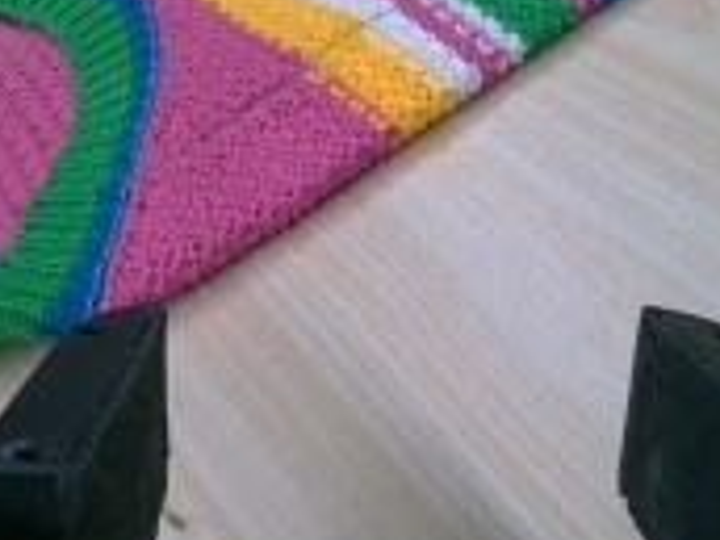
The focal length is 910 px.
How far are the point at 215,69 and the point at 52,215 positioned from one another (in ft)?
0.151

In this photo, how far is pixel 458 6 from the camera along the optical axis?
7.46 inches

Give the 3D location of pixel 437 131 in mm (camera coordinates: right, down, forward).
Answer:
(15, -27, 184)

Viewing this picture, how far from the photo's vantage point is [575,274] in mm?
162

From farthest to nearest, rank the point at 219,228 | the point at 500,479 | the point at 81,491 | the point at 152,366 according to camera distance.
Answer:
the point at 219,228, the point at 500,479, the point at 152,366, the point at 81,491

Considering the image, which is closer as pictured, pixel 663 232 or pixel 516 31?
pixel 663 232

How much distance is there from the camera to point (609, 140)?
17.5cm

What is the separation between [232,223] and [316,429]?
0.043 meters

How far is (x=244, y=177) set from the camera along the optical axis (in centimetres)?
17.7

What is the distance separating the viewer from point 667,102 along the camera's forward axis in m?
0.177

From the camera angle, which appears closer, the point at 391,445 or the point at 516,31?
the point at 391,445

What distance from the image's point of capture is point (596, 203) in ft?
0.551

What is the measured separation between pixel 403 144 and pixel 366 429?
6.1 centimetres

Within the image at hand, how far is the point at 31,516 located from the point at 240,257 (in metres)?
0.113

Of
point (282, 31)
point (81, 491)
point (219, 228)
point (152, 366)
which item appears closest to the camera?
point (81, 491)

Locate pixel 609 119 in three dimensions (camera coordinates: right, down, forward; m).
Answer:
(0.047, -0.029, 0.177)

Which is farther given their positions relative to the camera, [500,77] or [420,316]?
[500,77]

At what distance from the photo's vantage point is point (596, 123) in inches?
6.98

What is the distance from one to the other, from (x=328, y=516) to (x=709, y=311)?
7.1 cm

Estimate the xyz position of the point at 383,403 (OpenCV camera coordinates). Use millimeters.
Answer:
(4, 23, 156)

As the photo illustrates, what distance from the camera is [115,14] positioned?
0.214 metres

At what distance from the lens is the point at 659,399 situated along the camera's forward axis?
94 millimetres

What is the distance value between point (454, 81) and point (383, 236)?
3.5 centimetres
